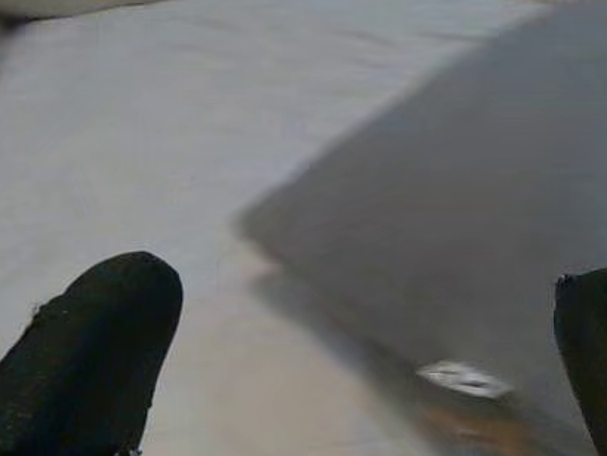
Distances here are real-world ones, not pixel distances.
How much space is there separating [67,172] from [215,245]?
21.7 cm

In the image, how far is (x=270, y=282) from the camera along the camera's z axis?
0.409 m

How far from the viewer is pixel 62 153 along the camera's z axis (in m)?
0.620

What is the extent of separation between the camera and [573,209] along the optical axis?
0.727 ft

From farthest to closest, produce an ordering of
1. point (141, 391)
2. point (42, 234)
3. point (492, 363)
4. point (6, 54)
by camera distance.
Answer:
point (6, 54)
point (42, 234)
point (492, 363)
point (141, 391)

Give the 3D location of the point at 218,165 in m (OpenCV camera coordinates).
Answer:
(-0.076, -0.057, 0.553)

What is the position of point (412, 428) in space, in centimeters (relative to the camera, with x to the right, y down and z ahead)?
(5.6, 10.2, 30.5)

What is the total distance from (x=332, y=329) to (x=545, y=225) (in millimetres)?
169

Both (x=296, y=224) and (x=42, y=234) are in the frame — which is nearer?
(x=296, y=224)

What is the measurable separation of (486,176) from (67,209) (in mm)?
397

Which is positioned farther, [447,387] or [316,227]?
[316,227]

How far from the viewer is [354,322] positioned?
28.8 cm

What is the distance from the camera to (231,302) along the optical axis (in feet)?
1.316

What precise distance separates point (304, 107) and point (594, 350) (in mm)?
552

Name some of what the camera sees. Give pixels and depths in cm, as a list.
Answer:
- small white tag [465,378]: 22.5 cm

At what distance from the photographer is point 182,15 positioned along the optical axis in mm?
904

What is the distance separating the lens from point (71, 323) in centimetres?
7.5

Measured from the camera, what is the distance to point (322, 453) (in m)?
0.304
